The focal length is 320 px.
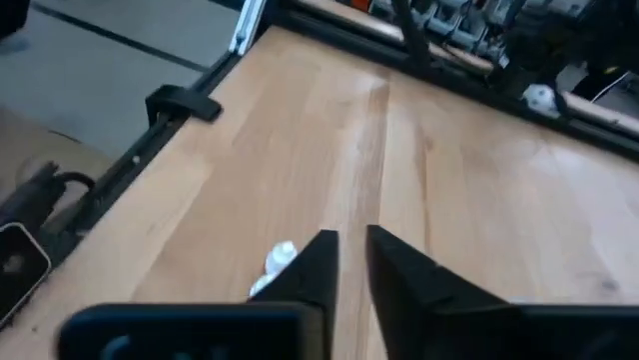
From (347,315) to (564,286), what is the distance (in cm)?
20.9

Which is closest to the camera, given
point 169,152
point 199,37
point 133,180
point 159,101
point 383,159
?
point 133,180

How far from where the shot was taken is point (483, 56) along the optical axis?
51.5 cm

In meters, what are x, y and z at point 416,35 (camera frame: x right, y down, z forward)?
(0.132, -0.201, 0.442)

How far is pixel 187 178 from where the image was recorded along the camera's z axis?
244mm

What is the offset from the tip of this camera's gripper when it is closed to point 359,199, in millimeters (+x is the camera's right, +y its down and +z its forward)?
(23, -3, 171)

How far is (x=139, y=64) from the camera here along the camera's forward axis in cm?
164.3

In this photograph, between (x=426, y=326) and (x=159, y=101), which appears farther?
(x=159, y=101)

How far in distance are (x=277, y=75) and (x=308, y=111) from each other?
0.226ft

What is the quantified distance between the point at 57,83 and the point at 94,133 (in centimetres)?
36.9

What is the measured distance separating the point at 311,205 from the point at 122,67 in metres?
1.758

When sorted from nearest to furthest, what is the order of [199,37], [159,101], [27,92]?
1. [159,101]
2. [27,92]
3. [199,37]

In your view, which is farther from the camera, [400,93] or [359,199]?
[400,93]

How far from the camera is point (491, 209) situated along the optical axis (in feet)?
1.057

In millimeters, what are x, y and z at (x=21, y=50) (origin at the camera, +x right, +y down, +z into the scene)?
(-1383, -603, 1477)

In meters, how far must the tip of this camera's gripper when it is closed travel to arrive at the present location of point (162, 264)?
0.142

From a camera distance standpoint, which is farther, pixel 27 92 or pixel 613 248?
pixel 27 92

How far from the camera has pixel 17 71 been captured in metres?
1.384

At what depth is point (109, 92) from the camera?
4.762 ft

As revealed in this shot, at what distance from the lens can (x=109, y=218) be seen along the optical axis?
206mm

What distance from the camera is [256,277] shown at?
8.18 inches

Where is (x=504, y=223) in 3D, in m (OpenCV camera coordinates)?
(0.180, 0.041, 0.313)

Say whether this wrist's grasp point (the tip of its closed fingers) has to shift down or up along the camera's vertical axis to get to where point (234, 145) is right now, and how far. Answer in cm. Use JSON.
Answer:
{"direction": "up", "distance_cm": 5.0}

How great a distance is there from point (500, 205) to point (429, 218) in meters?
0.097

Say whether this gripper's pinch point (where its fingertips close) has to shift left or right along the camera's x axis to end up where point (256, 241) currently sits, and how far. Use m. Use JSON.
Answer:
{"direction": "left", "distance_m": 0.056}

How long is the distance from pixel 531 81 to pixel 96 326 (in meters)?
0.553

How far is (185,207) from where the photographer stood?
8.94 inches
